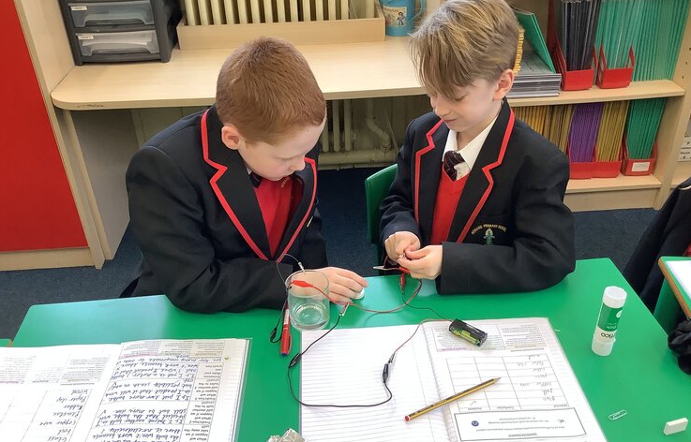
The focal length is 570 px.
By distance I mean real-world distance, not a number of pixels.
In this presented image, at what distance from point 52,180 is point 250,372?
5.38 feet

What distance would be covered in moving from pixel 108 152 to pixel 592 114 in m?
2.09

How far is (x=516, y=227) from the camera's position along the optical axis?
4.11 ft

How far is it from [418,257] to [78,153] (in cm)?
162

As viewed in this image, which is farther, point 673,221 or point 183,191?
point 673,221

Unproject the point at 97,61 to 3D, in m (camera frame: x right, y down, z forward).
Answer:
(-0.98, -0.63, 2.25)

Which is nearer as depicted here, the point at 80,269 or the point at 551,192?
the point at 551,192

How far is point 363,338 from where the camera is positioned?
1.04 metres

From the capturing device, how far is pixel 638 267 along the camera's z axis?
1.62 m

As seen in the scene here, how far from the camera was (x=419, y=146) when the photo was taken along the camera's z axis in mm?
1373

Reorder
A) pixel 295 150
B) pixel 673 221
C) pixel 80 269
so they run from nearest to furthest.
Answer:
pixel 295 150 → pixel 673 221 → pixel 80 269

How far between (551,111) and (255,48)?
174 centimetres

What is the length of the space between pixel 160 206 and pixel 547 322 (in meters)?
0.78

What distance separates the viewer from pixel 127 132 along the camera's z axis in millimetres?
2745

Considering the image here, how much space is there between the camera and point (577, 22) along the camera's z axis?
2219 mm

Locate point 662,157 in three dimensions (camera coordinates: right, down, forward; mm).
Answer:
(1411, -282, 2546)

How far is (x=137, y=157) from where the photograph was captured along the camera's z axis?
1134 millimetres

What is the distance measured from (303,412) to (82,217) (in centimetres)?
177

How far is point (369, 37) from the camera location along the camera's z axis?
7.95 ft

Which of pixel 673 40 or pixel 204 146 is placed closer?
pixel 204 146

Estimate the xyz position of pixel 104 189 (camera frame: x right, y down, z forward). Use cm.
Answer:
(-103, -13, 243)

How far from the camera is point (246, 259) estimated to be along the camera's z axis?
1.22m

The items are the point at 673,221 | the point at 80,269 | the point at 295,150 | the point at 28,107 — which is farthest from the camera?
the point at 80,269
